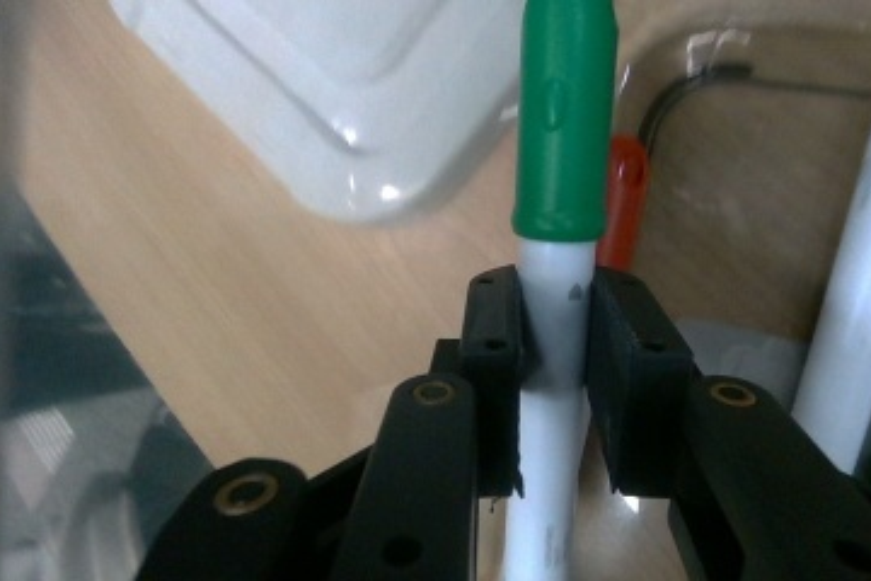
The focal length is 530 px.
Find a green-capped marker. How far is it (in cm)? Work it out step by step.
Location: (569, 30)
Edges: (521, 118), (608, 122)
Size in pixels = sqrt((608 - 521)**2 + (122 - 118)**2) = 87 px
Real size ~ 1.5 cm
Depth = focal length * real size / size in pixels = 530 * 1.5 / 87 = 9.1 cm
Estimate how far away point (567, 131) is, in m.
0.088
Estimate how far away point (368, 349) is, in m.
0.176
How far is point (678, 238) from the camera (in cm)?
13.9
